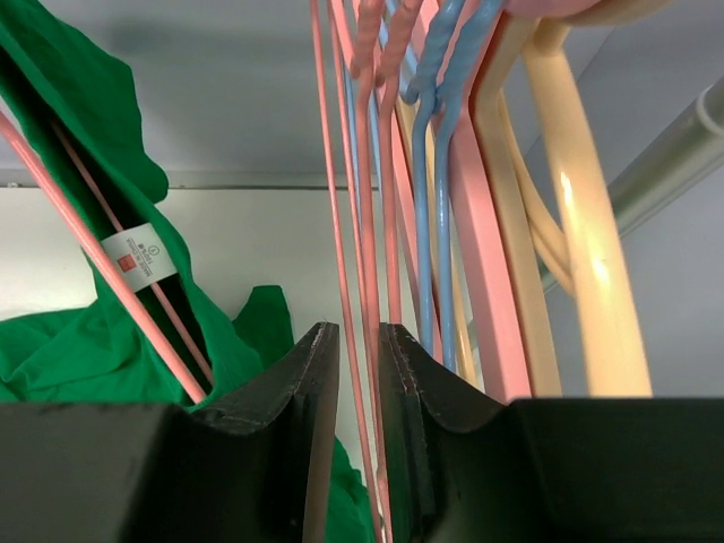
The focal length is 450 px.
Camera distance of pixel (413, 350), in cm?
roughly 11.3 centimetres
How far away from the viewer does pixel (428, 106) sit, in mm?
roughly 125 millimetres
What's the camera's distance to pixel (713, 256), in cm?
roughly 30.8 centimetres
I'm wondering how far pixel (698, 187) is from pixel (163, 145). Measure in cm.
roughly 55.3 centimetres
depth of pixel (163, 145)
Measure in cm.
roughly 55.5 centimetres
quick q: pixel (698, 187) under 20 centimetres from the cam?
nope
